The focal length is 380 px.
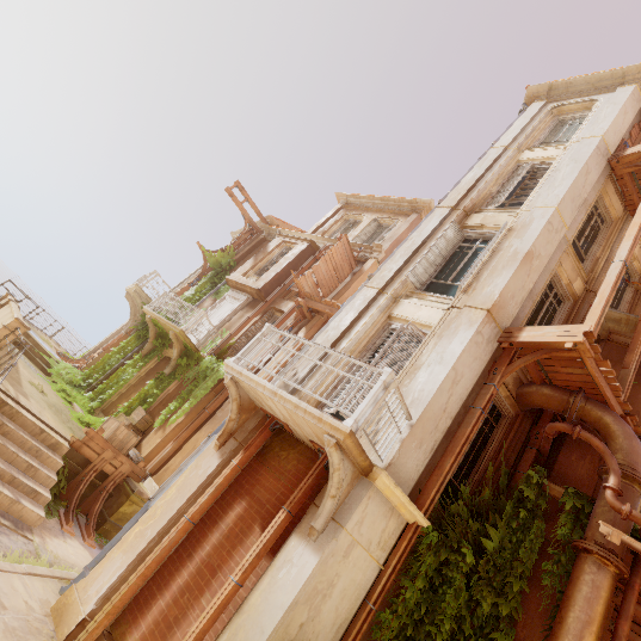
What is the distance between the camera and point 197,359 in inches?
623

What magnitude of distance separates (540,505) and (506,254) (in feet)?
16.6

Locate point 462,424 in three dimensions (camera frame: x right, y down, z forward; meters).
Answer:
(2.56, 1.85, 6.93)

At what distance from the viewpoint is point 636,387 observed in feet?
26.6

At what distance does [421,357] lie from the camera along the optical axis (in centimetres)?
749

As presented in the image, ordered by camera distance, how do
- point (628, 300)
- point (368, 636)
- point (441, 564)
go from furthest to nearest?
point (628, 300) → point (441, 564) → point (368, 636)

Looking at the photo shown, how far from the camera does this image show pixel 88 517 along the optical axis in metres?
10.5

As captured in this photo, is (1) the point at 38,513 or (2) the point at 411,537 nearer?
(2) the point at 411,537

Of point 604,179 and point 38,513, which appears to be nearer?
point 38,513

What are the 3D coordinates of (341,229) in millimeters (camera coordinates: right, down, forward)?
(1194, -4975, 20494)

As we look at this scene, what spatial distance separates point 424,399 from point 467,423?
972 millimetres

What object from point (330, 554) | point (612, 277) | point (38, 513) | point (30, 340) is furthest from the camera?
point (30, 340)

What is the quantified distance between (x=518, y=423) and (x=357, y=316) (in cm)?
416

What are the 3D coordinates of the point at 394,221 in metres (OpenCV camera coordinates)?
(3.84, -5.15, 19.36)

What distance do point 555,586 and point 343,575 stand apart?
11.6 feet

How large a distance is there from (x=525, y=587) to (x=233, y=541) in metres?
4.64

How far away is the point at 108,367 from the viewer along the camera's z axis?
1764 cm

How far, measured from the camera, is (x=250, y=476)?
7232mm

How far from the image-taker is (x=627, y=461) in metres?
6.46

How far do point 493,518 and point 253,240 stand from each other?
19046mm

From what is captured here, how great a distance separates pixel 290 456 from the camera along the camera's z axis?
23.6ft

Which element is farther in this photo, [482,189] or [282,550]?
[482,189]

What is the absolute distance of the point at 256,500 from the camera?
6819 millimetres
